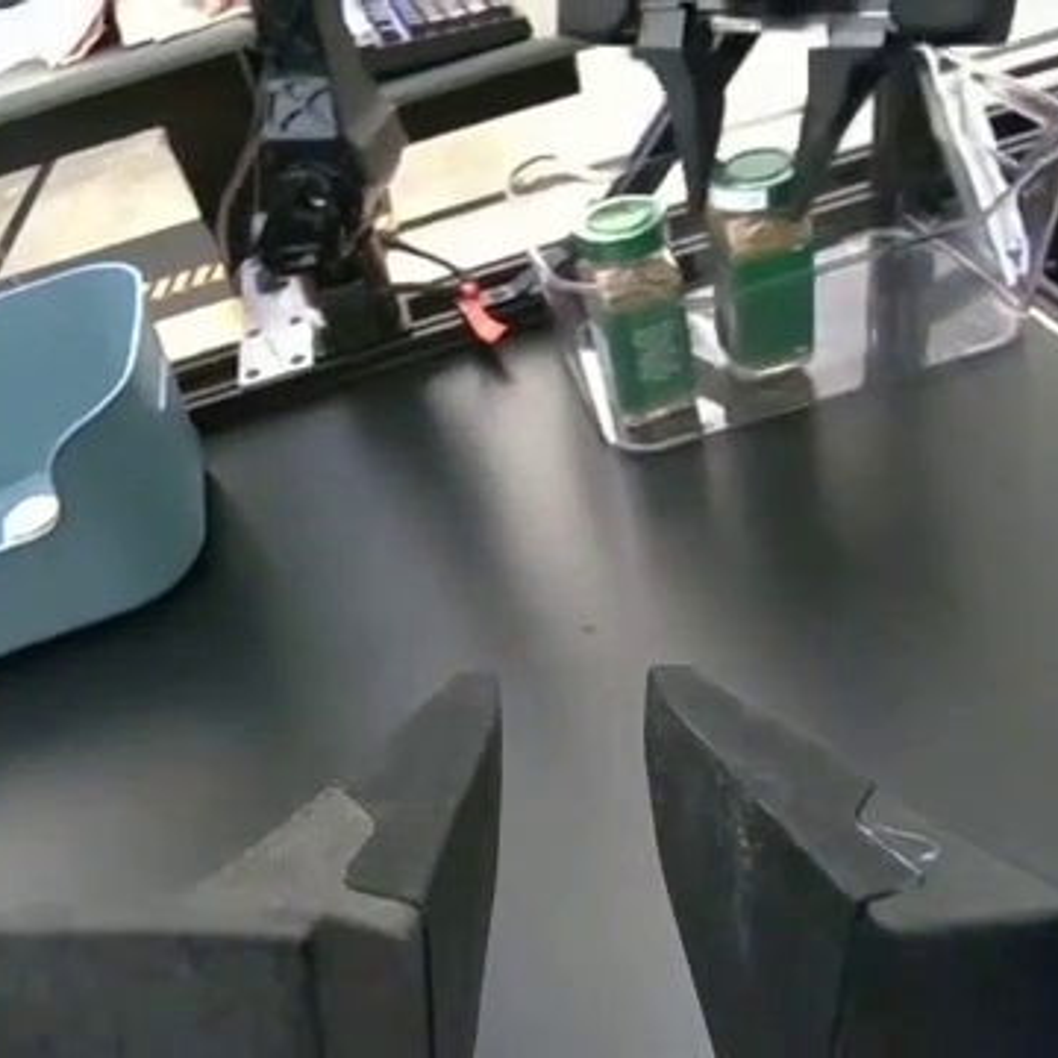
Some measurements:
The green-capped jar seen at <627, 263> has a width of 4.4 cm.
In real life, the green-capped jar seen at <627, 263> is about 11.2 cm long.
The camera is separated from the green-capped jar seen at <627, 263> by 44.4 cm.
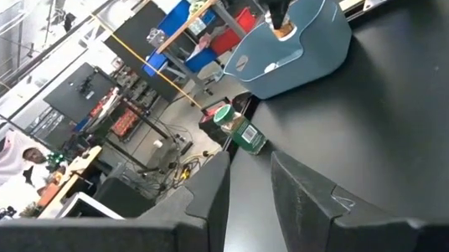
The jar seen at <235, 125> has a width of 4.7 cm.
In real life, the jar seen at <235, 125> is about 11.6 cm long.
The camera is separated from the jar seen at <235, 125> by 51.6 cm.
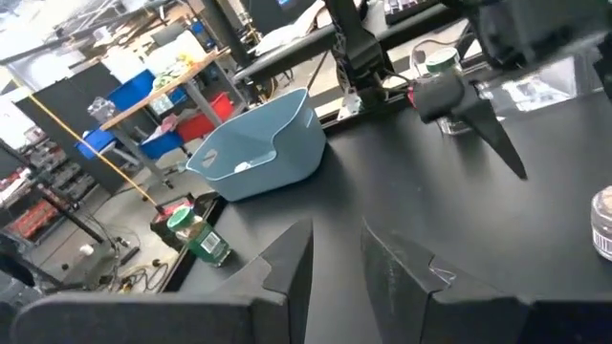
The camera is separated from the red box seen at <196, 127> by 335.9 cm.
